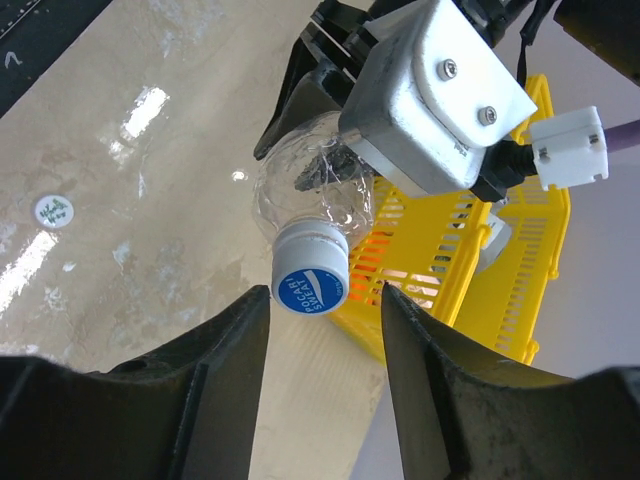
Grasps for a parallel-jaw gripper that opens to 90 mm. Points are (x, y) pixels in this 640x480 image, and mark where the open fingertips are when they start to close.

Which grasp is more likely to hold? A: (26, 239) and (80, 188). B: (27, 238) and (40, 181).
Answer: A

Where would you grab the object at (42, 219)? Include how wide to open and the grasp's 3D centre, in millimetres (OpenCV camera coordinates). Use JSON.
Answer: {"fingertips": [[50, 239], [55, 183]], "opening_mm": 50, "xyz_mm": [-243, -30, 344]}

